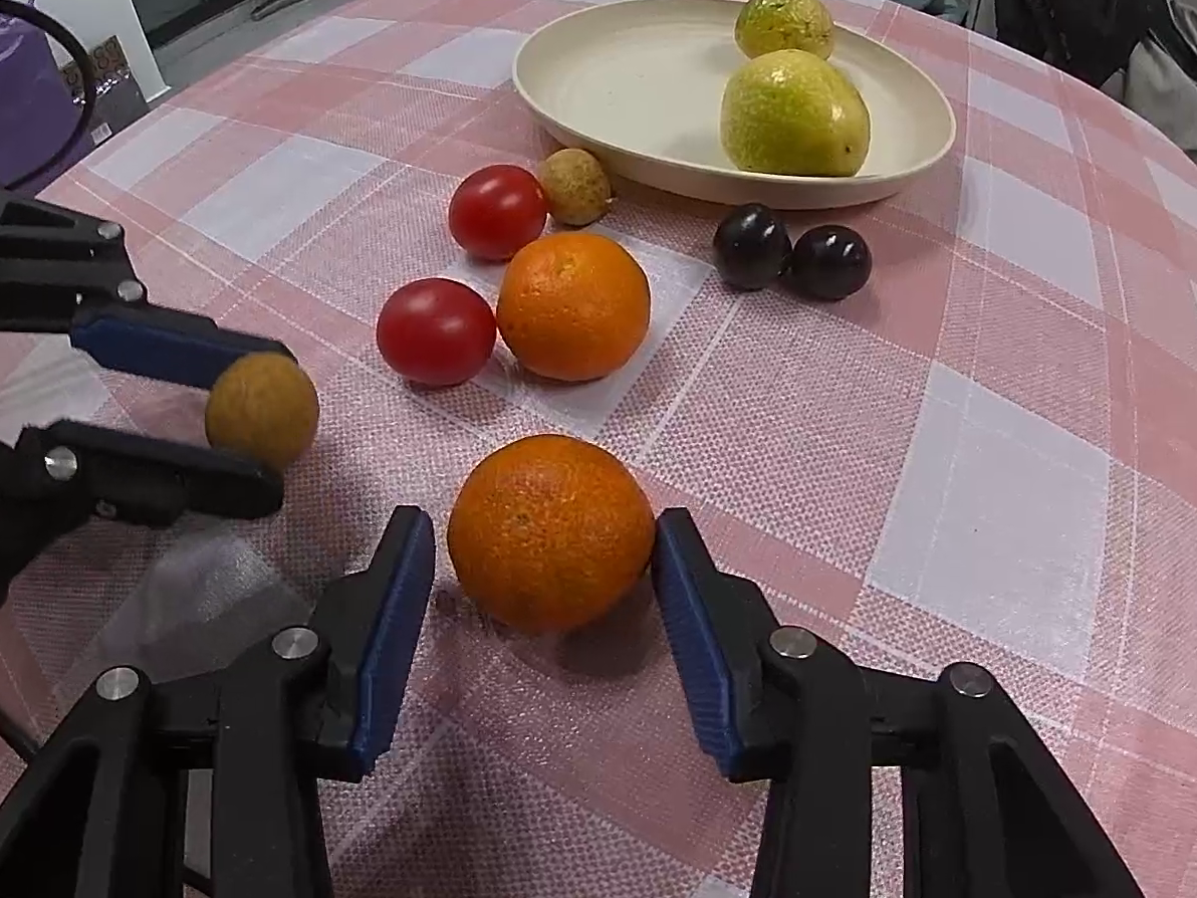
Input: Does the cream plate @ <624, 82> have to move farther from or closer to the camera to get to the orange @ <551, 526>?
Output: Closer.
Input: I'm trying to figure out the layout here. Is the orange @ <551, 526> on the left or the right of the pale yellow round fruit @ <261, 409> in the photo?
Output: Right.
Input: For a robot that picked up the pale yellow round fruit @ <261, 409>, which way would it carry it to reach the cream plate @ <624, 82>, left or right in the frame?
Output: Right.
